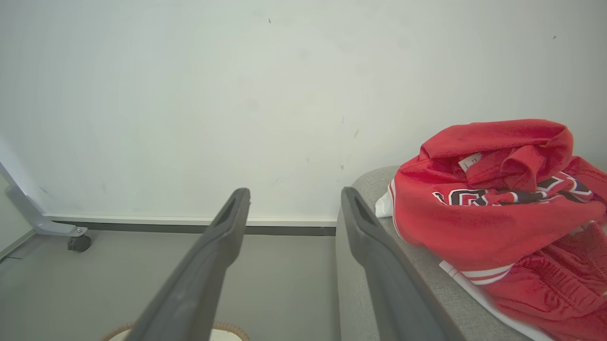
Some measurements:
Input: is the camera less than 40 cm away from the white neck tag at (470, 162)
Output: yes
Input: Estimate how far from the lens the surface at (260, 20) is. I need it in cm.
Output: 43.8 cm
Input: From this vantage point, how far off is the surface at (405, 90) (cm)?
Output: 47.8 cm
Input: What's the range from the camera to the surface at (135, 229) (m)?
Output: 0.797 m
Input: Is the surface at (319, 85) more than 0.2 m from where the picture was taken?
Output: yes
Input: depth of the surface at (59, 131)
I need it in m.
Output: 0.615 m
